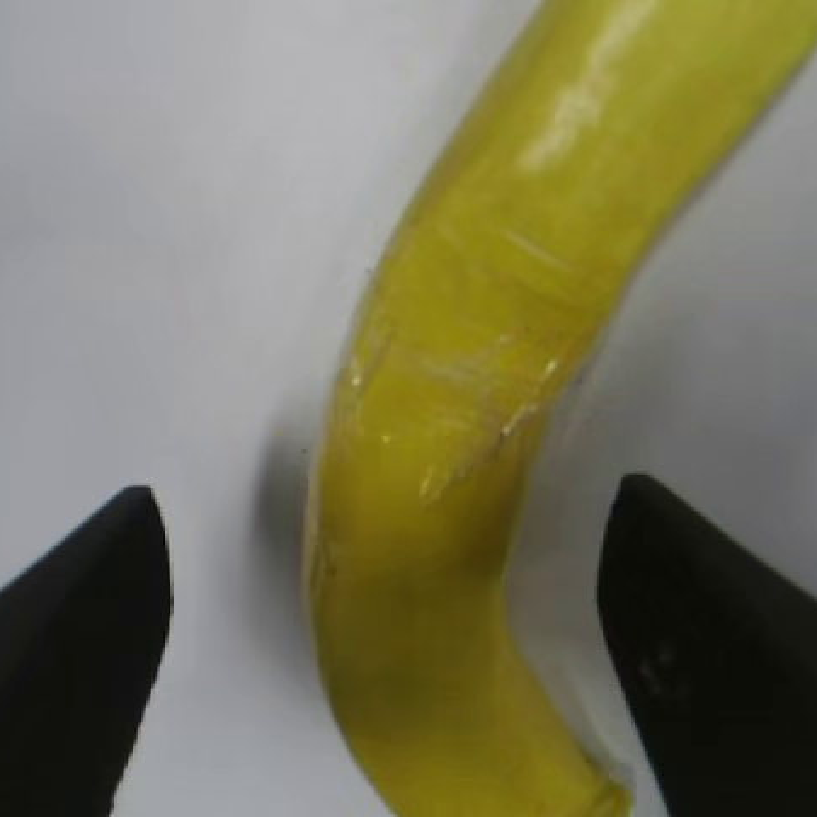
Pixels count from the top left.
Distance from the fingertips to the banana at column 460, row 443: 0.026m.
